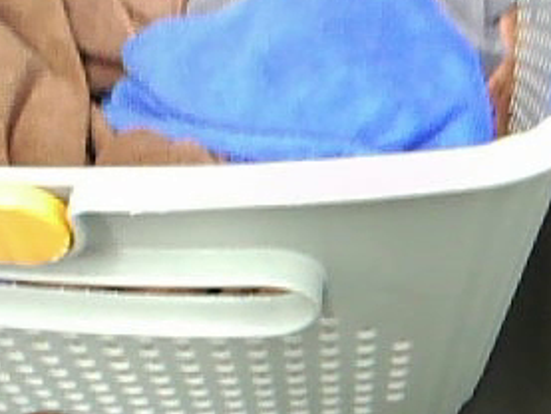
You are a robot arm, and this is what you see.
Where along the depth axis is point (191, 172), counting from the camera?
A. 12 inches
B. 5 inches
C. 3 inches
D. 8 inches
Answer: D.
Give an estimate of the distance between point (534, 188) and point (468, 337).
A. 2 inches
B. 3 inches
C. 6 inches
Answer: B.
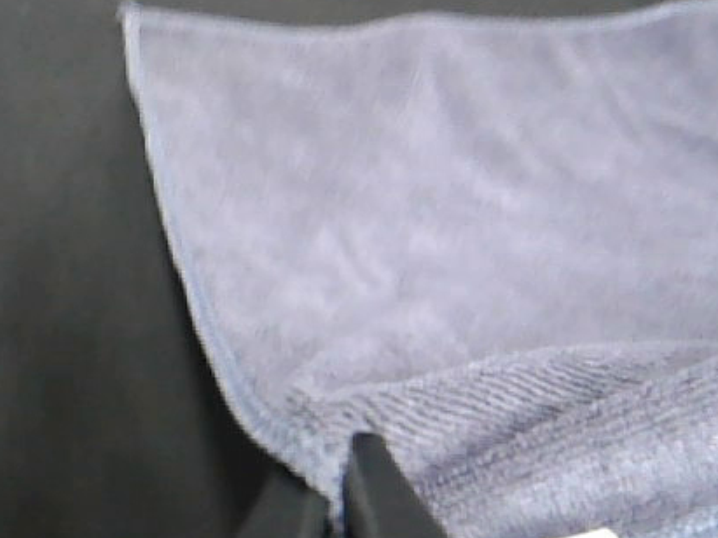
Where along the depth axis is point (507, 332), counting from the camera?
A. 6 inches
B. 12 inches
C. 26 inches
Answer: B.
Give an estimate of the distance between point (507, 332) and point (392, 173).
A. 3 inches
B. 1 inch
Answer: A.
